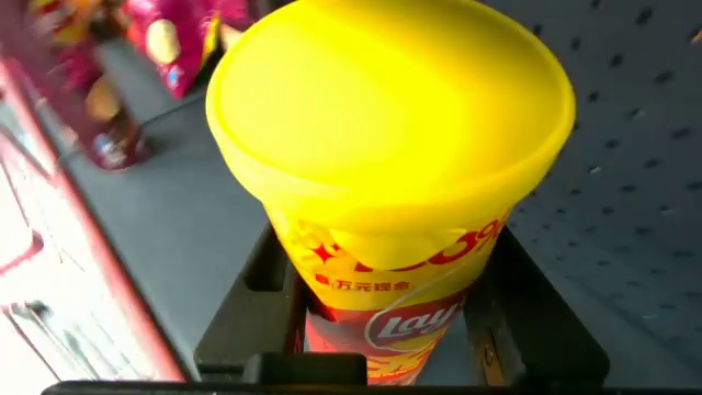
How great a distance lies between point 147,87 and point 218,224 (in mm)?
287

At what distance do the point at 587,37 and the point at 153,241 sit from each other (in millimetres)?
389

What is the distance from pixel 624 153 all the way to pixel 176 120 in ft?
1.53

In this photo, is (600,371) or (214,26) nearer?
(600,371)

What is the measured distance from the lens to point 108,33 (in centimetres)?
60.5

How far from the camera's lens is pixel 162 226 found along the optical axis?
35.4 cm

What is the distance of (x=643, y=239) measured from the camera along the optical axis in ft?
0.89

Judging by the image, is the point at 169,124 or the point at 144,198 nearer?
the point at 144,198

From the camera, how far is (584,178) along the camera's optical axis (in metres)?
0.28

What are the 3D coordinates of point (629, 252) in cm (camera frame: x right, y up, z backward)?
(21.8, -4.3, -28.4)

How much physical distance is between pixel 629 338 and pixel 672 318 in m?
0.04

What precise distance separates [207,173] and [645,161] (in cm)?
39.2

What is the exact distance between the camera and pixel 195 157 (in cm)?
41.7

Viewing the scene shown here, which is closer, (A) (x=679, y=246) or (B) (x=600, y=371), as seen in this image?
(B) (x=600, y=371)

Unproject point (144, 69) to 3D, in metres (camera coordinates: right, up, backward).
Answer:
(-0.314, 0.195, -0.544)

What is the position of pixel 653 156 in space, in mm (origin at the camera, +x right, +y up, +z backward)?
(201, 28, -240)

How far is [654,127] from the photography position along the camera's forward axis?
233 mm

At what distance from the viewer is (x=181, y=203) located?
0.37 metres

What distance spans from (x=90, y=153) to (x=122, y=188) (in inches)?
1.79

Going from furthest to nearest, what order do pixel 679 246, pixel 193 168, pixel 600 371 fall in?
pixel 193 168, pixel 679 246, pixel 600 371

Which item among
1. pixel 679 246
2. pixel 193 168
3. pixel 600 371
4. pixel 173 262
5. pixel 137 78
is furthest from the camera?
pixel 137 78

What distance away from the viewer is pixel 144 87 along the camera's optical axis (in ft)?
1.68

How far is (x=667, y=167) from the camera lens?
238mm
